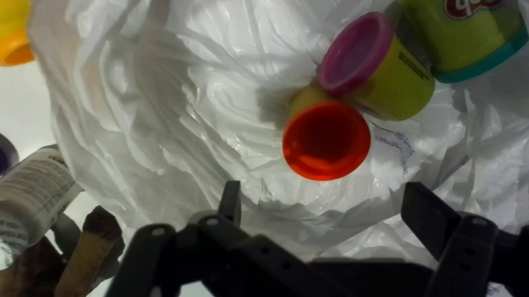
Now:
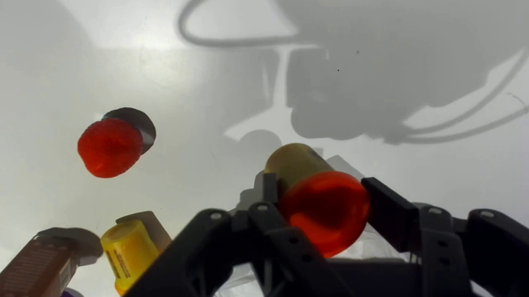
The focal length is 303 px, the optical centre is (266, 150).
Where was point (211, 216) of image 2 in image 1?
on the gripper
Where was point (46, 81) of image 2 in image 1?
out of view
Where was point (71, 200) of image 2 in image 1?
out of view
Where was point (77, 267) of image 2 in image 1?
out of view
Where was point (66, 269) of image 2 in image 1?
out of view
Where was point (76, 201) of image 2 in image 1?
out of view
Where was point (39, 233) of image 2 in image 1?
out of view
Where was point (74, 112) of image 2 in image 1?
out of view
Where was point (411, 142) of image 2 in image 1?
out of view
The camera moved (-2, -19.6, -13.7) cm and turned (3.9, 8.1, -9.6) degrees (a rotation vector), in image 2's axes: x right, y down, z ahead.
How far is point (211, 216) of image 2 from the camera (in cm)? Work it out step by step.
Match in image 1: it moves with the camera, so can't triangulate
Estimated depth ≈ 11.5 cm
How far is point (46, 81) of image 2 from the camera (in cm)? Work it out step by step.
Match in image 1: out of view, so can't triangulate
Estimated depth ≈ 23.4 cm
